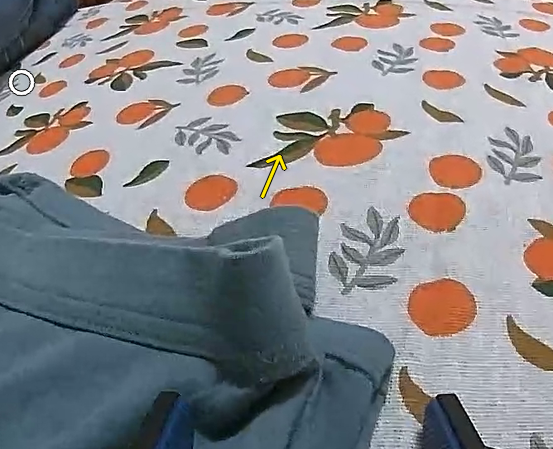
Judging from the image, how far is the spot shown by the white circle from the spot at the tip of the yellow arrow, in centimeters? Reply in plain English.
About 23.8 centimetres.
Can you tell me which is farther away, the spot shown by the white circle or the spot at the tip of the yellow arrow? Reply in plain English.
The spot shown by the white circle is further.
